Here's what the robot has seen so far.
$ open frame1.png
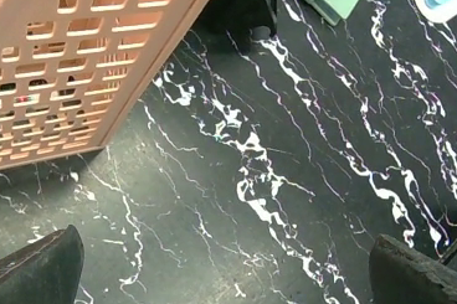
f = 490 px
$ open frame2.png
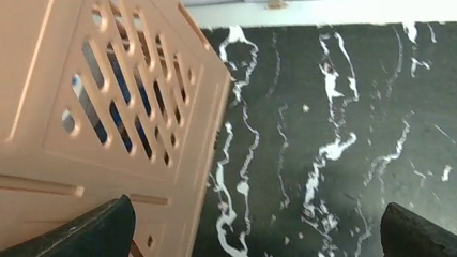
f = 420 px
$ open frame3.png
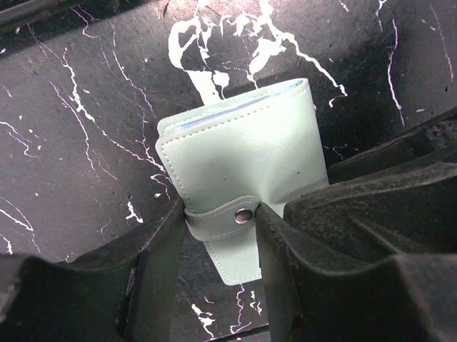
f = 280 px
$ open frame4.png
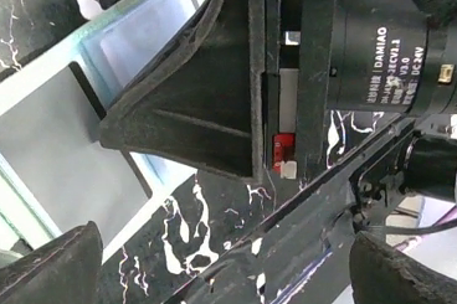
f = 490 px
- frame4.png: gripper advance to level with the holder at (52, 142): 71 mm
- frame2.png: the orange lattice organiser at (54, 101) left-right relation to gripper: Left
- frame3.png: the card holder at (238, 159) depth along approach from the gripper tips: 10 mm
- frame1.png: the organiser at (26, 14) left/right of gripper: Left
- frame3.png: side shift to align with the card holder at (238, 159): Right 9 mm
